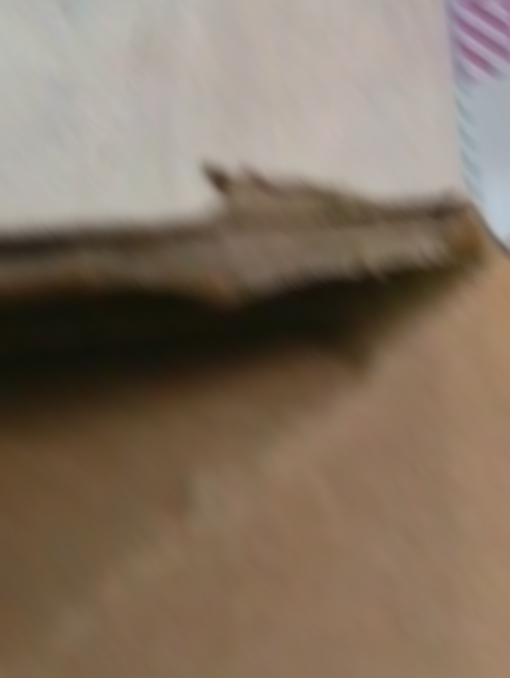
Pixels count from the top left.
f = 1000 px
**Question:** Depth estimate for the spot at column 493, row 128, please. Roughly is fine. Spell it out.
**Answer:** Forty-seven centimetres.

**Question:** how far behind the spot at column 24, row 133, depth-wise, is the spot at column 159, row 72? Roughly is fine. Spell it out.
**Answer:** Four centimetres.

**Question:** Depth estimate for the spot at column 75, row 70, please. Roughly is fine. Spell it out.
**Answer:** Twenty-five centimetres.

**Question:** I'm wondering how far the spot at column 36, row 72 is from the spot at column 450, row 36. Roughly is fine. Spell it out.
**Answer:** Twenty-five centimetres.

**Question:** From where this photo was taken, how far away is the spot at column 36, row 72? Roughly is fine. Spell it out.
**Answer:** Twenty-four centimetres.

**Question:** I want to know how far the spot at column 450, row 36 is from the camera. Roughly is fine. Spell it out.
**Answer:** Forty-four centimetres.

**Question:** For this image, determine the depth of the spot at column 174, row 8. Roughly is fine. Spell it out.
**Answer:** Twenty-nine centimetres.

